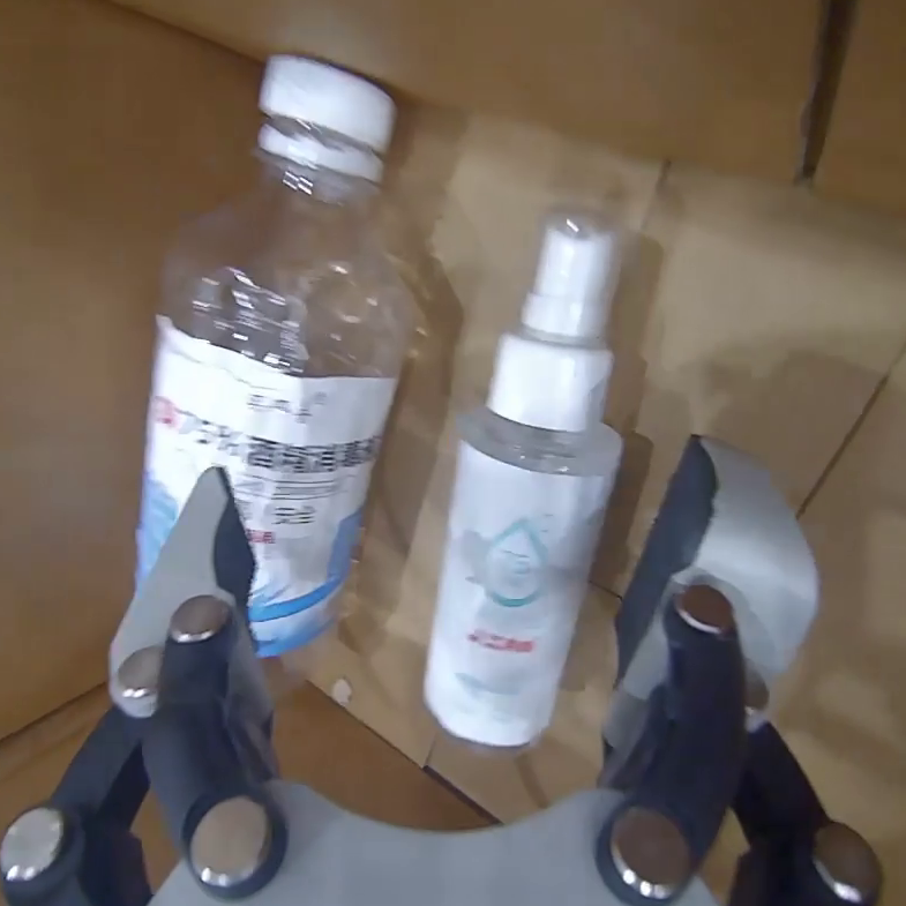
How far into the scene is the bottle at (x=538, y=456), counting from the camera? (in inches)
4.6 in
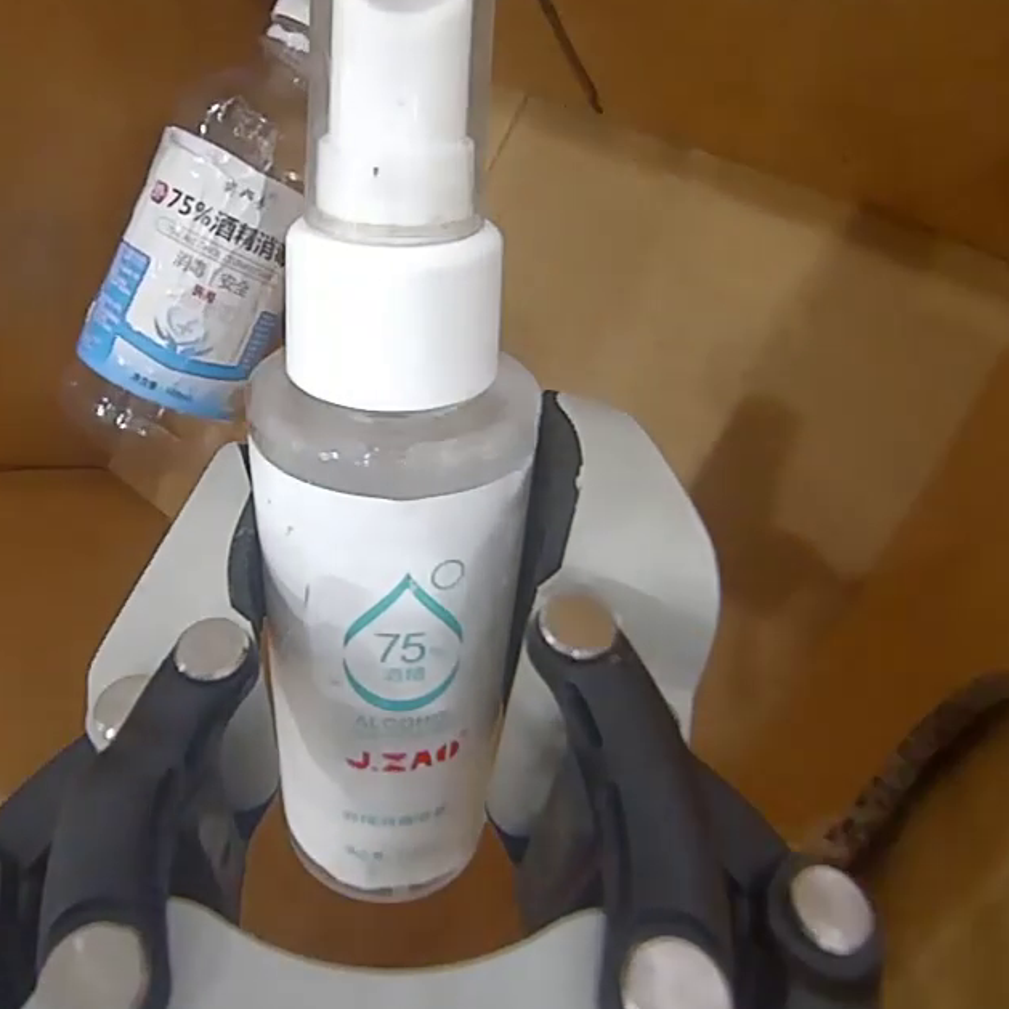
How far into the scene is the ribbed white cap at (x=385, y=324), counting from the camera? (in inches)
3.7 in
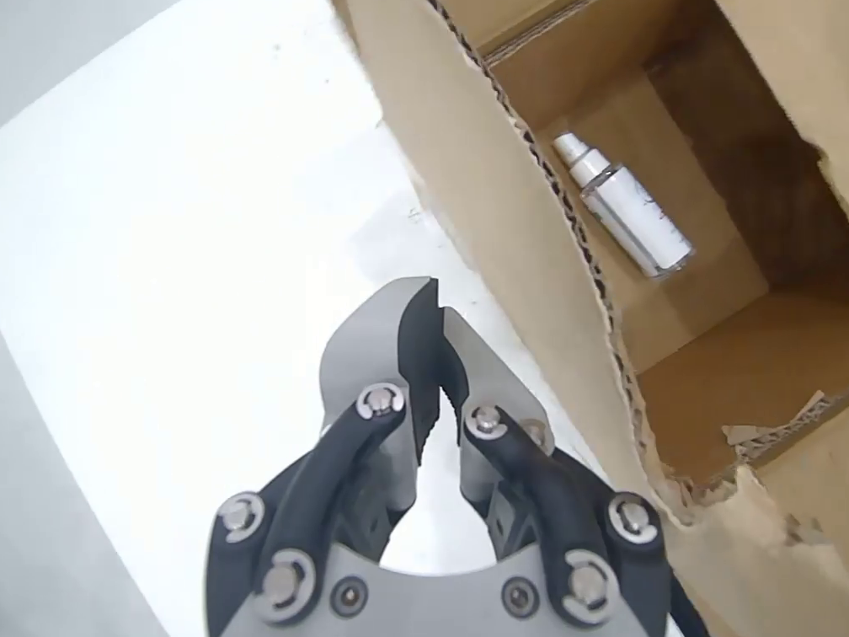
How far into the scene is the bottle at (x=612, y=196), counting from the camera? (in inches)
11.9 in
